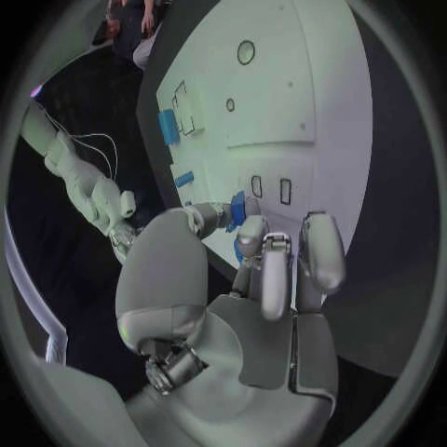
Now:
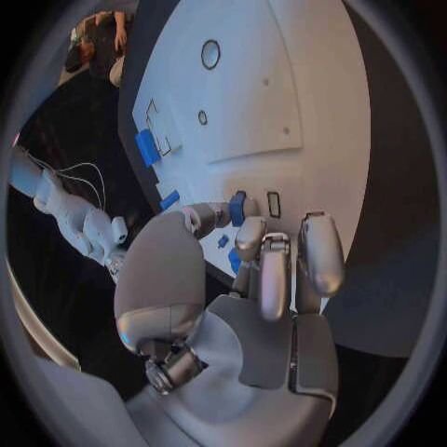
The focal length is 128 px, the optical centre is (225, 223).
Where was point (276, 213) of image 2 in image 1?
[286, 200]
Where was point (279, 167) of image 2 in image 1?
[293, 158]
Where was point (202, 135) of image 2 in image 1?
[227, 121]
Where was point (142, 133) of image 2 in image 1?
[165, 112]
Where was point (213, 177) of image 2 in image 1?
[231, 161]
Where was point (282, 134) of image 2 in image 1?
[299, 129]
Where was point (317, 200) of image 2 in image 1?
[323, 192]
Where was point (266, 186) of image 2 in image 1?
[280, 173]
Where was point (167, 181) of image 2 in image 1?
[183, 161]
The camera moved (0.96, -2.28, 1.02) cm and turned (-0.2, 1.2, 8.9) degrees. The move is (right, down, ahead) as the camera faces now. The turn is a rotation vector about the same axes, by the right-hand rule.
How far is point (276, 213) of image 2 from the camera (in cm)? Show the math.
In image 1: (286, 200)
Lens distortion: small
Corrected for the turn = (286, 200) rotated by (0.2, -1.2, -8.9) degrees = (279, 191)
Parallax in y = 191 − 213 = -22 px
Pixels from centre = 191 − 223 = -32 px
Depth = (focal length × move down − pixels from centre × move ahead) / parallax = (128 × (-2.28) − (-32) × 1.02) / (-22) = (-291.84 − (-32.64)) / (-22) = -259.2 / (-22) = 11.8 cm
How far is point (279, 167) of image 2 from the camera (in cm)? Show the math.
In image 1: (293, 158)
Lens distortion: too large to triangulate
Depth by eye ≈ 10.0 cm
